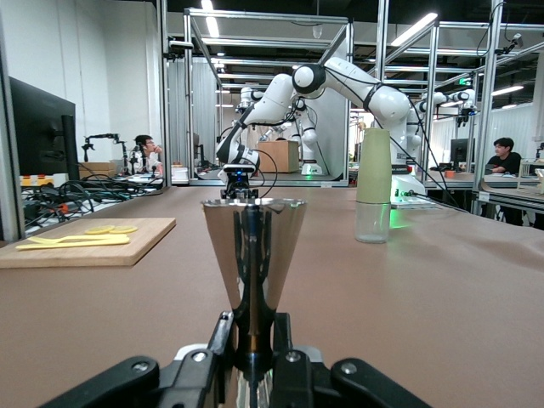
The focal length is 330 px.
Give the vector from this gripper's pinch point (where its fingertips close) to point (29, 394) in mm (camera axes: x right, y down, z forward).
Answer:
(-170, 75, 77)

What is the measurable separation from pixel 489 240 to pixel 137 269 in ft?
2.284

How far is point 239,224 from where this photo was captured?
11.3 cm

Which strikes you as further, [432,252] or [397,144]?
[397,144]

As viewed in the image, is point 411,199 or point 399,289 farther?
point 411,199

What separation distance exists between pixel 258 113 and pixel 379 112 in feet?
1.372

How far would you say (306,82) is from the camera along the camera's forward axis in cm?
108.9

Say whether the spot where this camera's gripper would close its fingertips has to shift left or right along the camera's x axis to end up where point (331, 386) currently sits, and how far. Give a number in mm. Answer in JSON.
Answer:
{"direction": "right", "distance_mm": 29}

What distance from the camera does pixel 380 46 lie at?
1751mm

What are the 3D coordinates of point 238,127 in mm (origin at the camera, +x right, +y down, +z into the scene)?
(-131, -286, 1179)

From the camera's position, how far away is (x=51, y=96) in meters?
1.263

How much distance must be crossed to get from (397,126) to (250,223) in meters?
1.125

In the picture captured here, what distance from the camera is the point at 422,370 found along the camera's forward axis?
272mm

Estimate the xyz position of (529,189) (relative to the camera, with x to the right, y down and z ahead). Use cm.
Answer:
(135.7, -9.4, 173.6)

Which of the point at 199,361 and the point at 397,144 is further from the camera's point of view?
the point at 397,144

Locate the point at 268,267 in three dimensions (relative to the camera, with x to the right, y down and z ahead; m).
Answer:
(-0.002, 0.021, 0.118)

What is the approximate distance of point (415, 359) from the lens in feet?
0.939

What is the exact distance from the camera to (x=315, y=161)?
3131mm

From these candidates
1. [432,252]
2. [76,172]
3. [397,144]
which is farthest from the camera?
[76,172]

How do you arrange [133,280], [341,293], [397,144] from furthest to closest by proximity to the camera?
[397,144]
[133,280]
[341,293]

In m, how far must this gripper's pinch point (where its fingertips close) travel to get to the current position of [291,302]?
0.244

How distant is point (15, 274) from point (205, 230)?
371mm

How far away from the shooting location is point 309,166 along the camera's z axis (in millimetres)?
3090

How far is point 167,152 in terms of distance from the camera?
1.789 metres

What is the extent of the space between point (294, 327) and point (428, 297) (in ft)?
0.621

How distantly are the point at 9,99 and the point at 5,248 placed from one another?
287mm

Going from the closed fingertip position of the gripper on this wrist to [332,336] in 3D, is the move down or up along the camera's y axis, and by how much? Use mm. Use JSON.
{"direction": "down", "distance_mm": 64}
